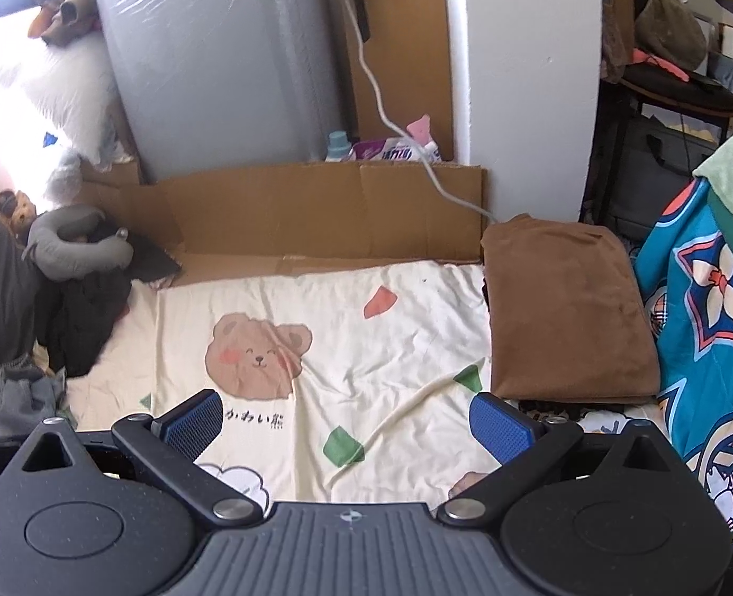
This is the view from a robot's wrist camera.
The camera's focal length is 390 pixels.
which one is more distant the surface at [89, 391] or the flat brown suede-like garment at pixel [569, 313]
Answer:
the surface at [89, 391]
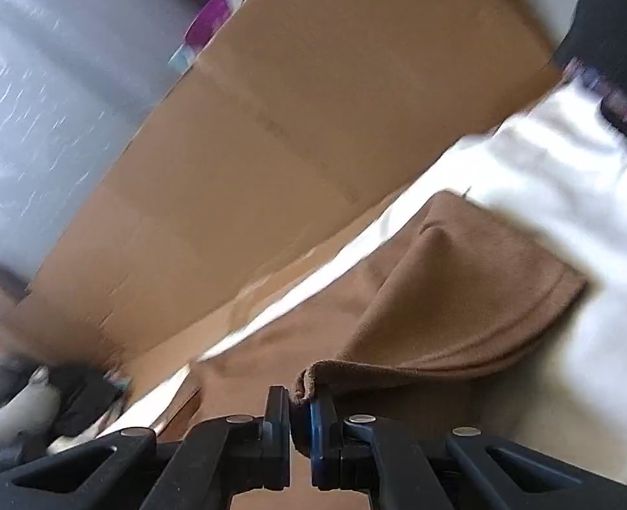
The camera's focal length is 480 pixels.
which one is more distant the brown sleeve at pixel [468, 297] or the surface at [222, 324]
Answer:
the surface at [222, 324]
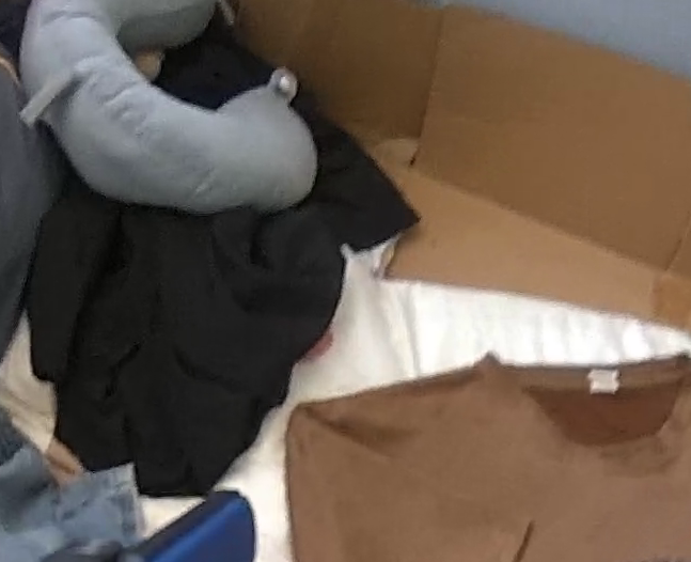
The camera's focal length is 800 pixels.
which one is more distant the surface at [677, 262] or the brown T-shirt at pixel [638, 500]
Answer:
the surface at [677, 262]
